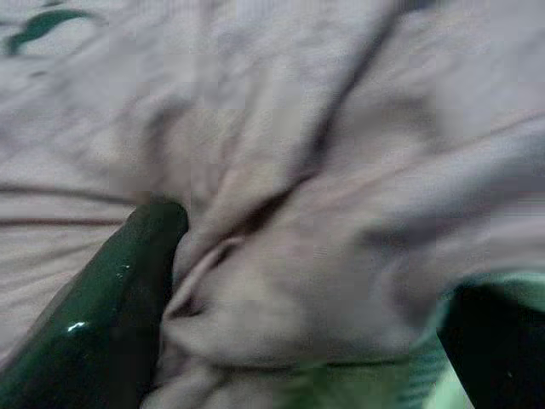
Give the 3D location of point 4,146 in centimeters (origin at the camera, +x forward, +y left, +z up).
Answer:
(9.6, 7.5, 1.6)

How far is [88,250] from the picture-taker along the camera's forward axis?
0.091 m

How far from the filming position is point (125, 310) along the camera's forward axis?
0.198 ft

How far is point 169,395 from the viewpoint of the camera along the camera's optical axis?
0.225ft

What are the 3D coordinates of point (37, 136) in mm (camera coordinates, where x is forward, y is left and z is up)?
(97, 67, 19)

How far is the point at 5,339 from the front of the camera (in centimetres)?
7.8

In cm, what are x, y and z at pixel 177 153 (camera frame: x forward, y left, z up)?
(9.0, 2.6, 1.3)

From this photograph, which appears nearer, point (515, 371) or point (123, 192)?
point (515, 371)

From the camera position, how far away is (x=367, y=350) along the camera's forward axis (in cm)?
6.7

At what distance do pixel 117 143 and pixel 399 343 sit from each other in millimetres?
85

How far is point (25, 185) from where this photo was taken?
0.308 ft

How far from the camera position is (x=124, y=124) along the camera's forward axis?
9.4 centimetres

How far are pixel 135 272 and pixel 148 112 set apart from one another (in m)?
0.047

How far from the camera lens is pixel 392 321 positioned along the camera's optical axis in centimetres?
6.6

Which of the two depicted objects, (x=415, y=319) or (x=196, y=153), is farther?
(x=196, y=153)

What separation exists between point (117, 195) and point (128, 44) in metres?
0.044

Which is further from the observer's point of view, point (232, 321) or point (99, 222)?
point (99, 222)

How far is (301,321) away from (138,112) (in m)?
0.069

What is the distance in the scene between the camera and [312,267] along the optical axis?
0.206 ft

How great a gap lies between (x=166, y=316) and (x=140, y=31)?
0.264 ft

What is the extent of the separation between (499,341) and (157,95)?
97mm
